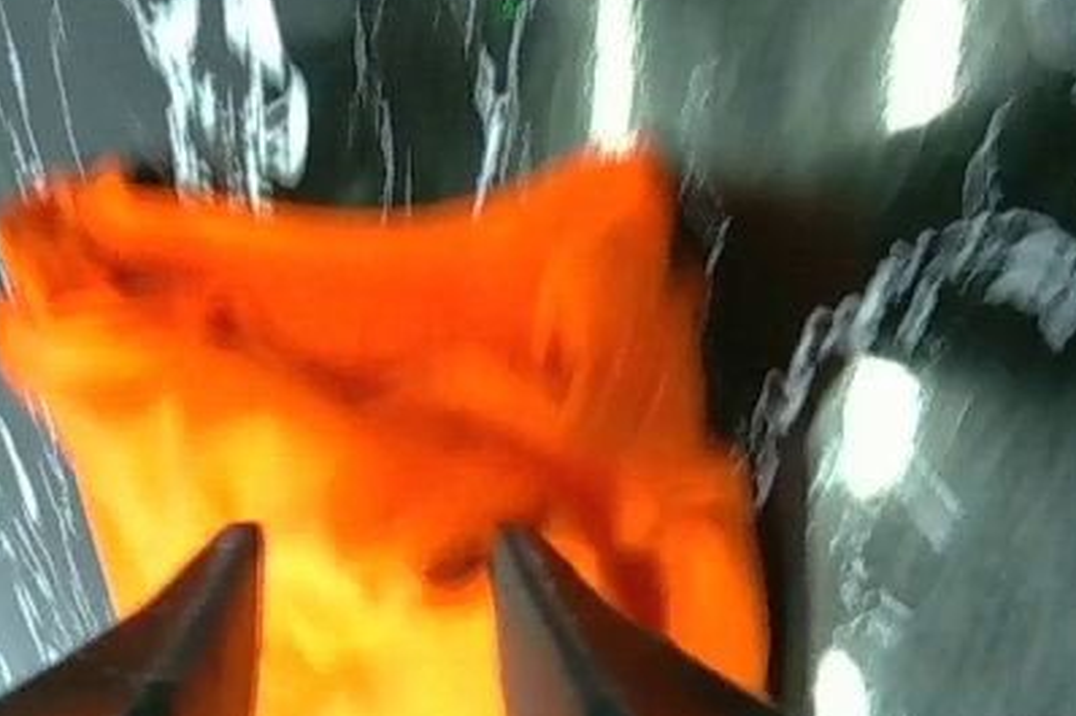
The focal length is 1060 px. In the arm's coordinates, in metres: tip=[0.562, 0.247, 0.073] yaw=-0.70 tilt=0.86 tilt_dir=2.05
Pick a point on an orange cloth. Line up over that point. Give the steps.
Orange cloth: at (369, 387)
Where the gripper would land: (537, 440)
Gap right in the image ≈ -0.039 m
Gap up in the image ≈ -0.008 m, ignoring height (the point only appears above the landing spot because of the viewpoint)
Image right, in the arm's axes = (cos(yaw), sin(yaw)) = (cos(-0.70), sin(-0.70)) = (0.765, -0.644)
Image up, in the arm's axes = (-sin(yaw), cos(yaw)) = (0.644, 0.765)
Move = gap right * image right + gap up * image up = -0.039 * (0.765, -0.644) + (-0.008) * (0.644, 0.765) = (-0.035, 0.019) m
Target = tip + move = (0.562, 0.247) + (-0.035, 0.019) = (0.527, 0.266) m
Length of the move = sqrt((-0.035)^2 + 0.019^2) = 0.040 m
Lined up to begin with (within 0.02 m)? 0.040 >= 0.02, so no
